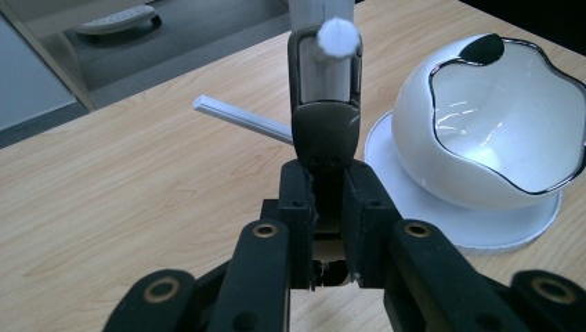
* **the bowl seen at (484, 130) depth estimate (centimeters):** 26.8
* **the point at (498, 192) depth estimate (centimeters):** 18.8
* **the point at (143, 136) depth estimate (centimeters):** 34.2
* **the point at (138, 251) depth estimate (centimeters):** 26.1
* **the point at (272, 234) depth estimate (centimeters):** 7.2
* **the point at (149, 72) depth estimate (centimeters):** 142.6
